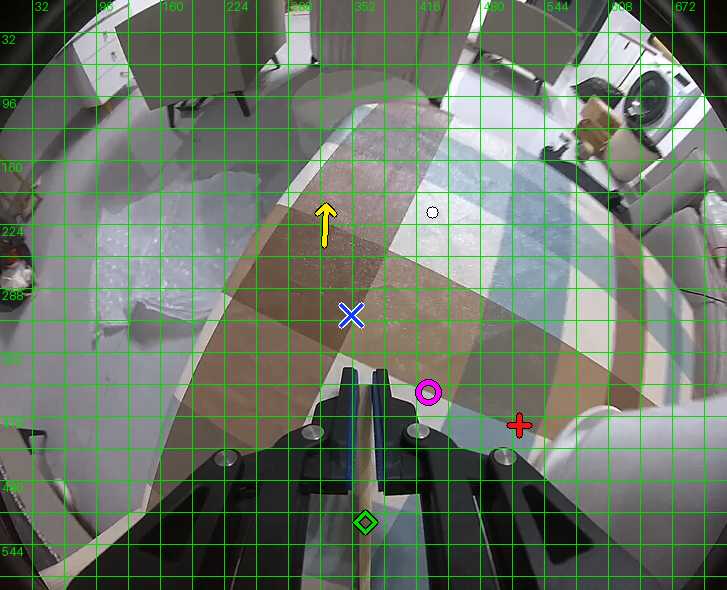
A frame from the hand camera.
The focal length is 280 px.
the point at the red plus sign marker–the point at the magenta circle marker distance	67 millimetres
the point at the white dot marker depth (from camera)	179 millimetres
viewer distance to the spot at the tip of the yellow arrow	172 millimetres
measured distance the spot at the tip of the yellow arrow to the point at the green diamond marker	191 millimetres
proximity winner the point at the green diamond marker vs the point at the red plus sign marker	the point at the green diamond marker
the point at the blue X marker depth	154 millimetres
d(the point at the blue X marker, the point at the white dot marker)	91 millimetres
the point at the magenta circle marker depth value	146 millimetres
